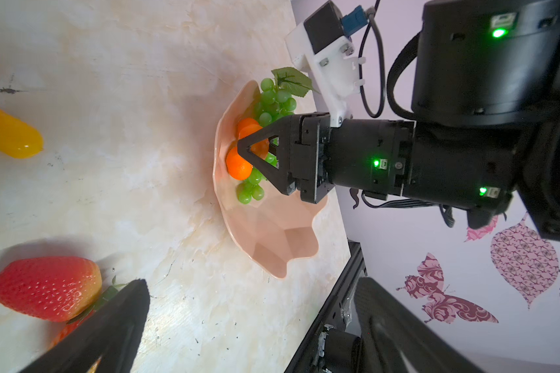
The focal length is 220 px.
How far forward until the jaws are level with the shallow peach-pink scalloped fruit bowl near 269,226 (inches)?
8.1
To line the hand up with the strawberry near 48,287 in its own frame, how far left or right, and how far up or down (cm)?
13.5 to the left and 4.6 down
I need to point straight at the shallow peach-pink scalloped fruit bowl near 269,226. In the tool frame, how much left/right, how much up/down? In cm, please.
3.3 to the right and 14.3 down
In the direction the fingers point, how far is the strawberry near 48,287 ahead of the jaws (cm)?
3.6
